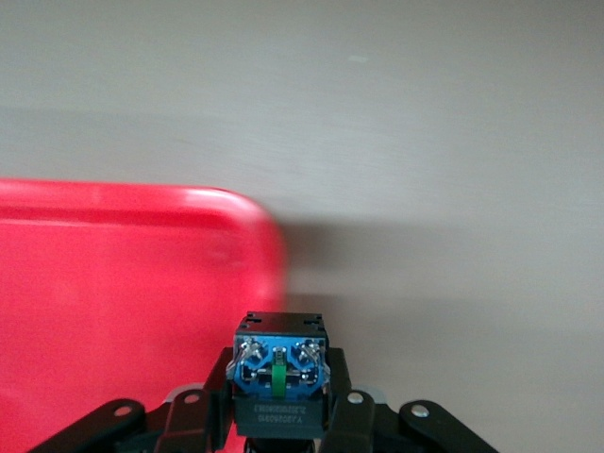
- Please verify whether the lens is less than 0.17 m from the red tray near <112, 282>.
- no
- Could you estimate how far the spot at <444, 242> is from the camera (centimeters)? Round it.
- 22 cm
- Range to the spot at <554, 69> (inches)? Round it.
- 8 in
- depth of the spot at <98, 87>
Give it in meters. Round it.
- 0.21 m
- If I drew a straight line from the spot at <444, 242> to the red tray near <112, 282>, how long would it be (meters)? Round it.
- 0.20 m
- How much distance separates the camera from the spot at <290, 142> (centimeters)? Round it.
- 22 cm
